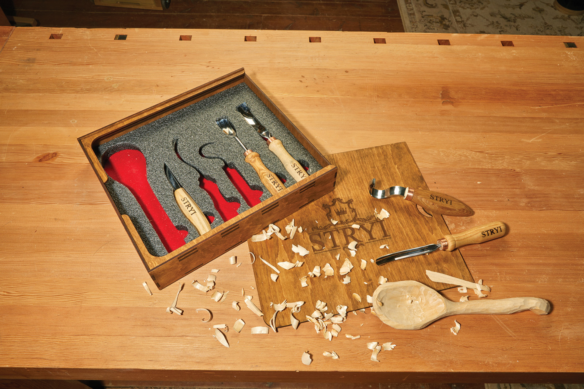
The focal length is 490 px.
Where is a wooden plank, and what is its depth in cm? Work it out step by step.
Pixel: (342, 232)
Opposite edges: (260, 298), (426, 186)
Apparent span = sqrt((426 - 260)^2 + (298 - 186)^2) = 200 px
Real span: about 29.5 cm
Distance from the camera = focal length * real span / apparent span = 490 * 29.5 / 200 = 72.3 cm
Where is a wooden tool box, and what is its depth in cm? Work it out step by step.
Pixel: (227, 228)
Opposite edges: (103, 184), (334, 184)
Apparent span = 334 - 103 = 231 px
Real span: about 32.9 cm
Distance from the camera = focal length * real span / apparent span = 490 * 32.9 / 231 = 69.8 cm
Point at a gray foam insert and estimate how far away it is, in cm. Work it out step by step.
Pixel: (195, 165)
Opposite edges: (112, 195), (283, 125)
Apparent span = sqrt((283 - 112)^2 + (195 - 125)^2) = 185 px
Real span: about 29.3 cm
Distance from the camera = focal length * real span / apparent span = 490 * 29.3 / 185 = 77.6 cm
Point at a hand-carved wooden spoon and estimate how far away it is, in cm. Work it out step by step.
Pixel: (436, 307)
Opposite edges: (373, 303), (548, 307)
Apparent span = sqrt((548 - 373)^2 + (307 - 303)^2) = 175 px
Real span: about 23.3 cm
Distance from the camera = focal length * real span / apparent span = 490 * 23.3 / 175 = 65.2 cm
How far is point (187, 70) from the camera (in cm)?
90.7
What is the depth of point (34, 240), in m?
0.720
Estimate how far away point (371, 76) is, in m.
0.904
